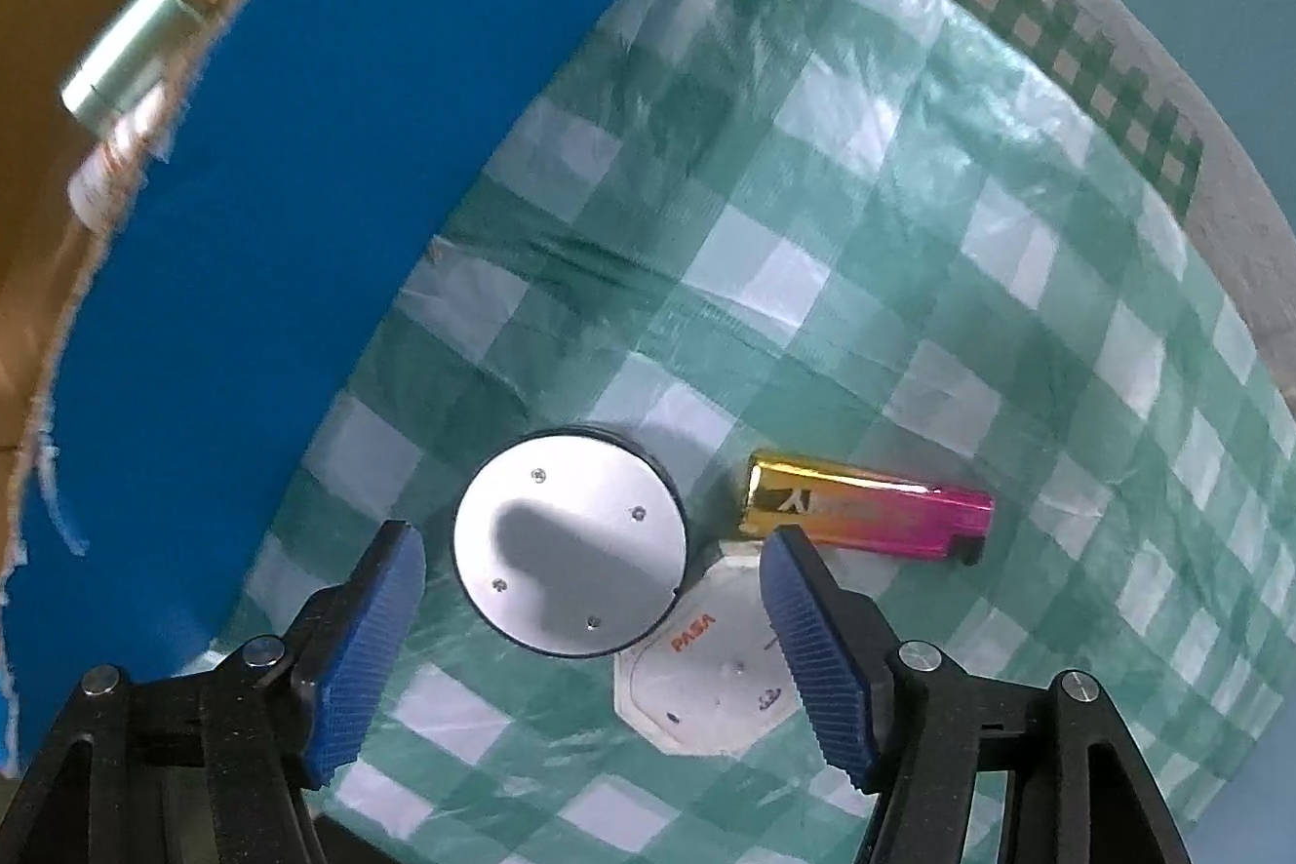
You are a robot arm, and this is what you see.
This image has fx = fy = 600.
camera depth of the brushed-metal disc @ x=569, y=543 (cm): 14.2
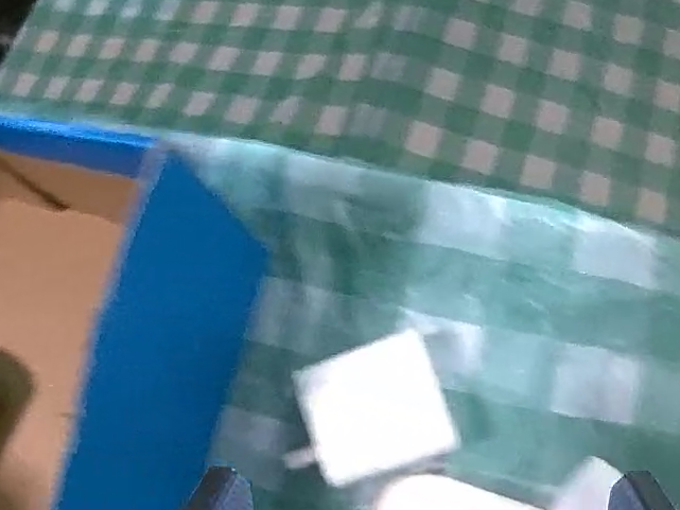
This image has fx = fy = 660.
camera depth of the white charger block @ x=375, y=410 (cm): 24.2
